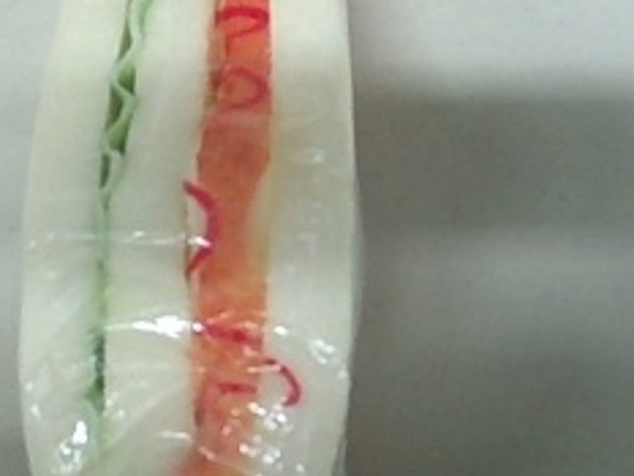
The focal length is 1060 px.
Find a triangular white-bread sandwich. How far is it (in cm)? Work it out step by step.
Pixel: (191, 199)
Endpoints: (21, 297), (356, 309)
Apparent size = sqrt((356 - 21)^2 + (309 - 297)^2) = 335 px
True size ≈ 4.4 cm
Distance from the camera = focal length * true size / apparent size = 1060 * 4.4 / 335 = 13.9 cm
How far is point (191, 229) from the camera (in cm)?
14.1
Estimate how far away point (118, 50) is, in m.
0.162
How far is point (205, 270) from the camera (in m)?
0.139
